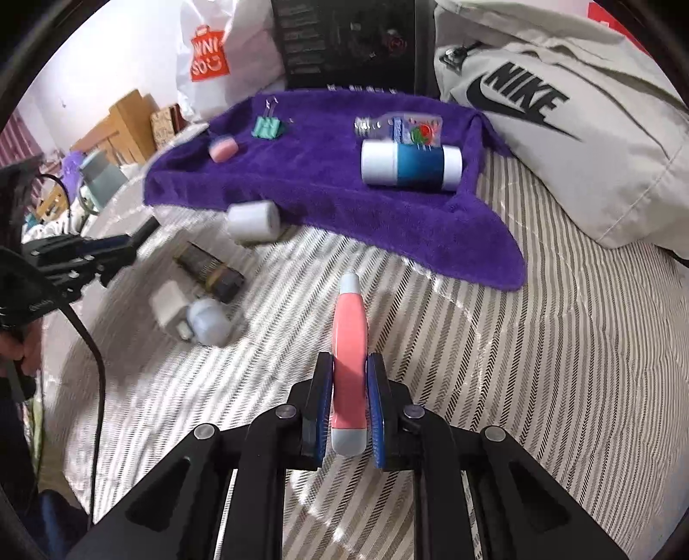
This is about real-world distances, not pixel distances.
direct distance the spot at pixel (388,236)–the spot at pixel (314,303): 62 mm
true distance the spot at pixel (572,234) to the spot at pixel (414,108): 215 mm
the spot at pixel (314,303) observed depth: 160 mm
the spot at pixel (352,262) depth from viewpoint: 172 mm
